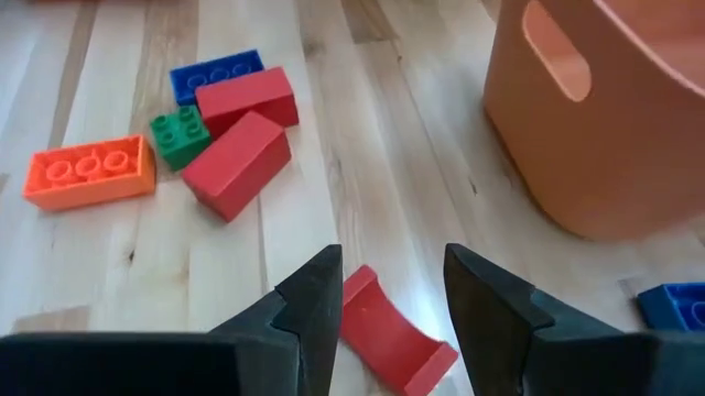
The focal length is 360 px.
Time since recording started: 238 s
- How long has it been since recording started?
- It has been 238 seconds since recording started.
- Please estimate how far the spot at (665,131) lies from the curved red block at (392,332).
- Approximately 0.14 m.
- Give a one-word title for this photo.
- Blocks
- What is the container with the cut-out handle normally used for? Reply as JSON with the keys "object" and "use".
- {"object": "container with a cut-out handle", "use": "holding and carrying things"}
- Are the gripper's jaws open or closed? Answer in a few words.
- They are open.
